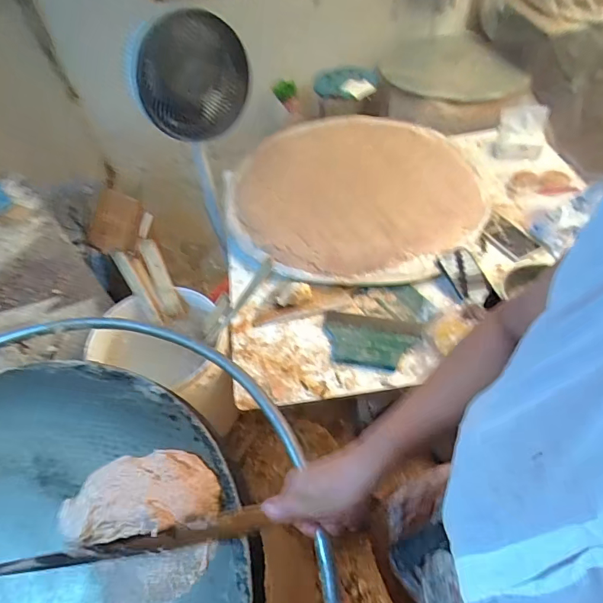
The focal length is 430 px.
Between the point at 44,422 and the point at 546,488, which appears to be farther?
the point at 44,422

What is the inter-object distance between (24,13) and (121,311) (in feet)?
5.26

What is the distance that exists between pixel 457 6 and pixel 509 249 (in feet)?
5.15

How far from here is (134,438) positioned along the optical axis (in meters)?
0.56

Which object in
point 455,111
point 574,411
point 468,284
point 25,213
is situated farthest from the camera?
point 455,111

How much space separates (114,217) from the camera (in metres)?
1.40

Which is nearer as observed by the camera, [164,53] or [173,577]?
[173,577]

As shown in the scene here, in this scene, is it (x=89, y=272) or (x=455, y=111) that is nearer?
(x=89, y=272)

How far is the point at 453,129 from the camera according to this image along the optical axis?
2.00 meters

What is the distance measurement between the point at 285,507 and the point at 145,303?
662 mm

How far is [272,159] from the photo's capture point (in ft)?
3.85

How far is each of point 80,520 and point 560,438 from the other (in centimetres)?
45.7

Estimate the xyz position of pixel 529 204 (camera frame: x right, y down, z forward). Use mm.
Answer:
(587, -249, 1100)

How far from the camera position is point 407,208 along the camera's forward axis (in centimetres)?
104.0

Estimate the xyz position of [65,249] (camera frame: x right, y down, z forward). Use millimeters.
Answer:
(-534, -119, 968)

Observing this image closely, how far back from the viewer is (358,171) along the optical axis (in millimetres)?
1123

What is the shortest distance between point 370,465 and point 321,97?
80.52 inches

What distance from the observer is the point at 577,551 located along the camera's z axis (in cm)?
22.5

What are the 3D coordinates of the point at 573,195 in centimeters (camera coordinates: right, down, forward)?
(66.5, -26.0, 104.7)

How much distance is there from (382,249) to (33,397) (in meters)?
0.73

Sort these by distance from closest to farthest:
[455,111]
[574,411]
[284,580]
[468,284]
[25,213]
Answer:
[574,411] → [25,213] → [468,284] → [284,580] → [455,111]

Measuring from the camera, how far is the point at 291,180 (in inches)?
42.98

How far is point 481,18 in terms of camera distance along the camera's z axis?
2098 millimetres
